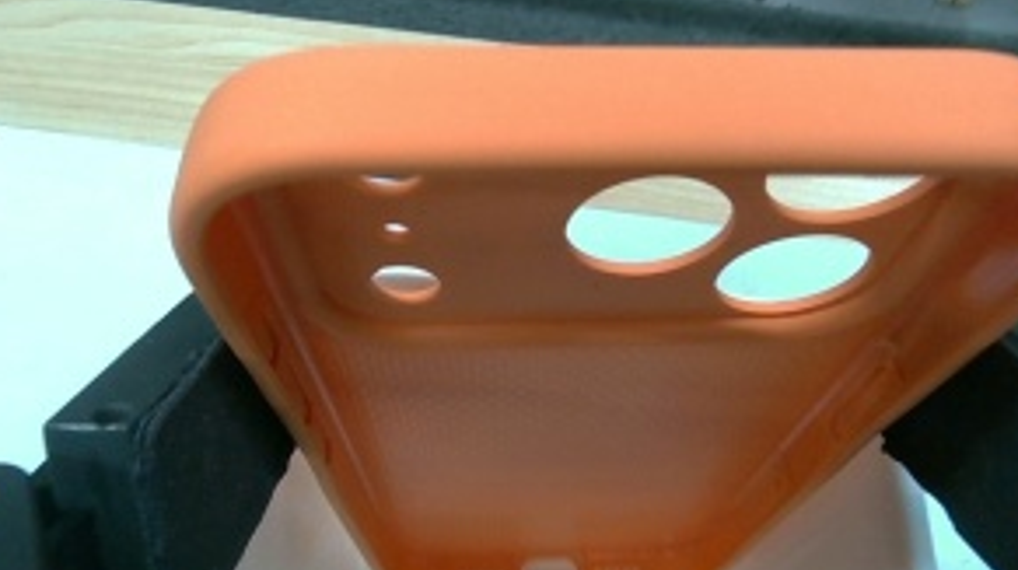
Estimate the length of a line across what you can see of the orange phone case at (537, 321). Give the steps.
Actual size: about 6.8 cm
Opposite edges: (218, 321), (1012, 321)
Size in pixels = 1012 - 218 = 794 px
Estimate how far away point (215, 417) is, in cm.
7.4
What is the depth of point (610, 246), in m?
0.243
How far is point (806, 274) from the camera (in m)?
0.231
